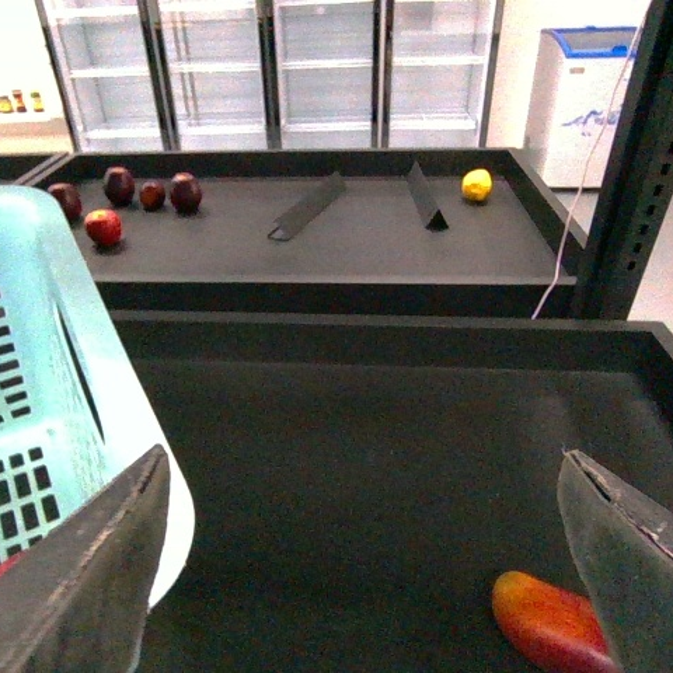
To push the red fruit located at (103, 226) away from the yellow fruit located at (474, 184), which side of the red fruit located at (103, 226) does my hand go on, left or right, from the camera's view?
right
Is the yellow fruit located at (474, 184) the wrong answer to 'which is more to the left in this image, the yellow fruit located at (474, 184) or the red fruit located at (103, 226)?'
yes
